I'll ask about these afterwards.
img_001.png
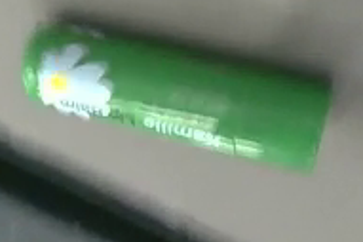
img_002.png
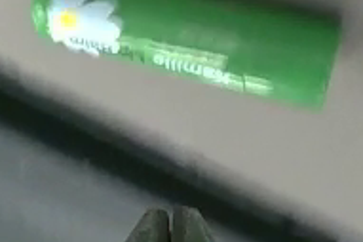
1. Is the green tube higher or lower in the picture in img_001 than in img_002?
Lower
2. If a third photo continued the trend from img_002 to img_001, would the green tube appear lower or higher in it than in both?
Lower
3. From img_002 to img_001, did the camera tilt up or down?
Up
